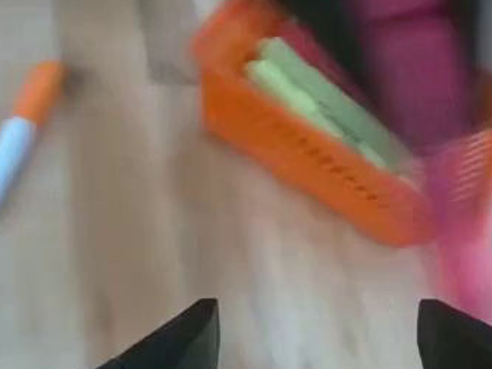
Where's the orange marker at column 12, row 144 relative to the claw, left or right?
Answer:
For the orange marker at column 12, row 144, it's left.
What distance along the pointing axis separates the jaws from the orange bin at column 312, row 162?
Answer:
The orange bin: 13.2 centimeters.
From the gripper's perspective, how far above or below its aim is the orange marker at column 12, row 144?
Answer:
Looks like 1.9 centimeters up.
Would the orange marker at column 12, row 144 remain out ahead of the end effector after it moves 20 centimeters forward?
Answer:
No
From the wrist camera's point of view, how high or low is the orange bin relative to the gripper's aim?
Answer:
0.7 centimeters up in the wrist view.
